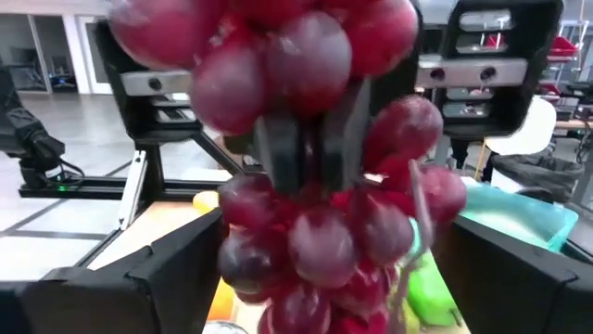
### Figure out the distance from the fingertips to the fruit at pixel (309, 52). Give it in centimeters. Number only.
6.5

